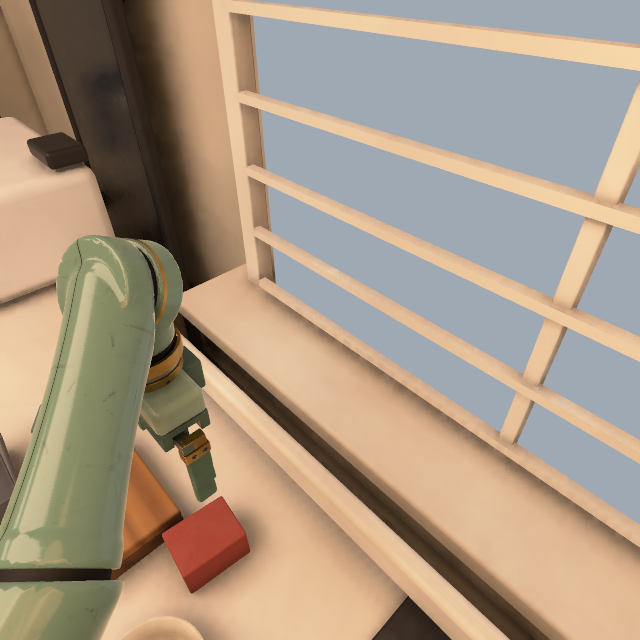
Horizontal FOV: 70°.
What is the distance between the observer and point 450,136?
59.0 centimetres

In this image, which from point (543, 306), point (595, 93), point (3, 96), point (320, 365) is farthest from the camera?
point (3, 96)

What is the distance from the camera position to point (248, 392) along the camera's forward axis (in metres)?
1.726

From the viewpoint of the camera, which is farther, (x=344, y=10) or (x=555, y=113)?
(x=344, y=10)

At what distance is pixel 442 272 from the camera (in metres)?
0.702

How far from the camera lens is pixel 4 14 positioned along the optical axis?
194.4cm

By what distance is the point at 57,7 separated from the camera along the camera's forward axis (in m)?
1.186

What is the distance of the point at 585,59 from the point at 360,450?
0.597 meters

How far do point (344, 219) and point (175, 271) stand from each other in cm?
44.8

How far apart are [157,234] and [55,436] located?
1.218 metres

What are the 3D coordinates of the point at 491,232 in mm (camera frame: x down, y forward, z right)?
(-116, 609, 228)

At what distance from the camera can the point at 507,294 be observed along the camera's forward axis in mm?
592

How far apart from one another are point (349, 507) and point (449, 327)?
32.2 cm

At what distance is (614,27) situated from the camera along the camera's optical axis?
0.421 m

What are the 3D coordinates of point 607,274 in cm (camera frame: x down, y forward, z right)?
(-5.2, 52.3, 32.8)

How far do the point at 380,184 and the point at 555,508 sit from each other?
0.555 metres

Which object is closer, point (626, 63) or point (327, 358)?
point (626, 63)

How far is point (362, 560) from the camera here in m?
0.628

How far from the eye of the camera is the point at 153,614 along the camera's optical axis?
0.580m

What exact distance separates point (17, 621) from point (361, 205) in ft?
2.218

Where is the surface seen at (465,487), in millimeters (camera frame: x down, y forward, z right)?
(259, 710, 225)

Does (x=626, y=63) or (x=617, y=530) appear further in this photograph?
(x=617, y=530)

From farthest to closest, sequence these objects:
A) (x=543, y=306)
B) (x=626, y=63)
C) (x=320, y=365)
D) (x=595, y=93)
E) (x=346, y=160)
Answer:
(x=320, y=365)
(x=346, y=160)
(x=543, y=306)
(x=595, y=93)
(x=626, y=63)
